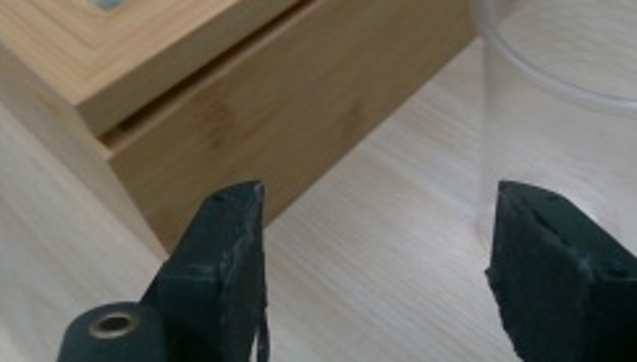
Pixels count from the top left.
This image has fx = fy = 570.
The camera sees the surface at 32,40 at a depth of 14.0 cm.
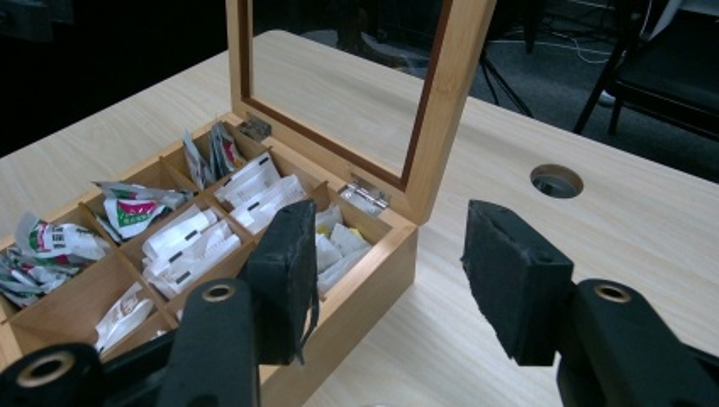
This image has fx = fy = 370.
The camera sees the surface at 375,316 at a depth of 27.5 cm.
